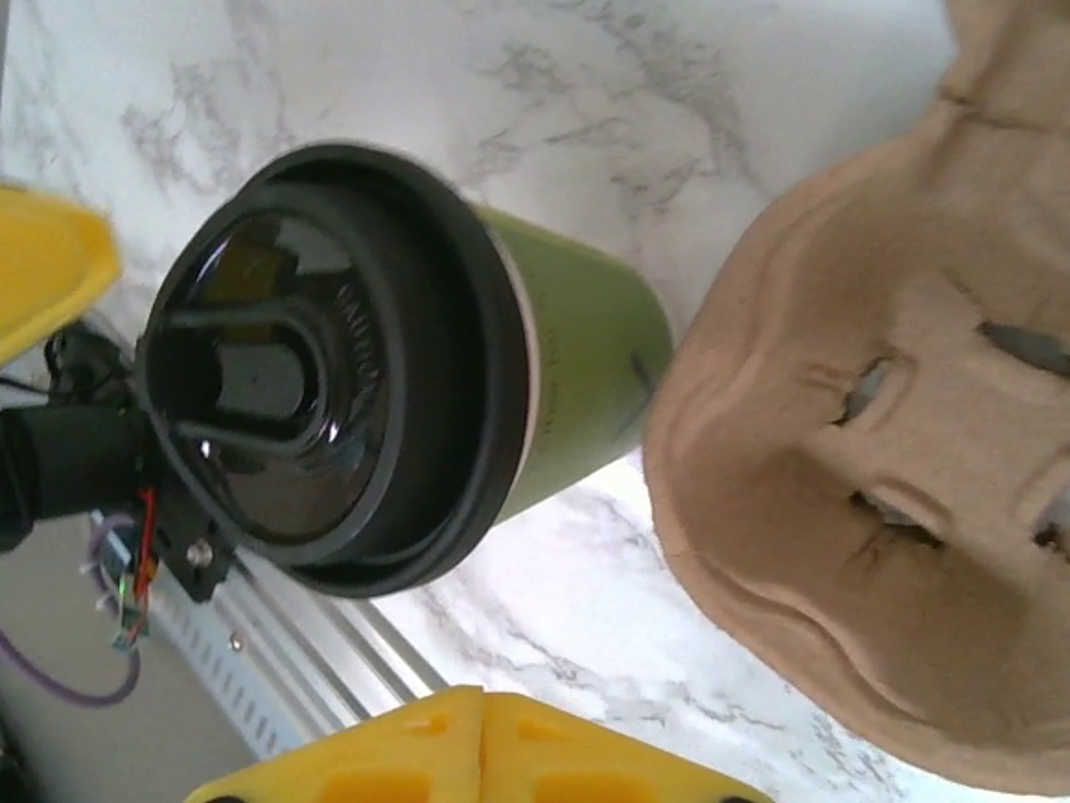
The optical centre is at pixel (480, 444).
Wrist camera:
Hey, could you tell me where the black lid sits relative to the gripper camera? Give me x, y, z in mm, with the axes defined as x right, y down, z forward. (-25, -10, 123)
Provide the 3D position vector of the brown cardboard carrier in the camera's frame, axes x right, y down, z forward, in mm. (91, -1, 173)
